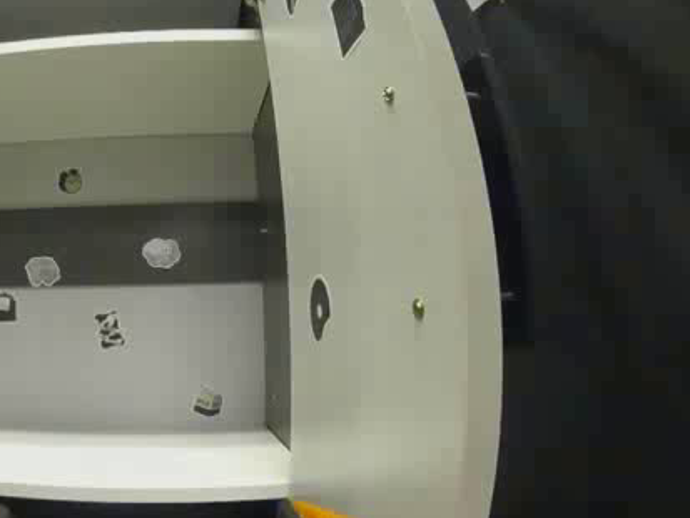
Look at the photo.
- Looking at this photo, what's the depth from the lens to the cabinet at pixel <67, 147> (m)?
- 0.664 m.
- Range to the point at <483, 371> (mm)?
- 181 mm.
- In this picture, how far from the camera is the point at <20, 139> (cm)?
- 63.2 cm.
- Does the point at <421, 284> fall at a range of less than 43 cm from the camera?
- Yep.
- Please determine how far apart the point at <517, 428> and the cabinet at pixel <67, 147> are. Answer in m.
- 0.958 m.
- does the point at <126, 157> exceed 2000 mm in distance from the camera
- Nope.
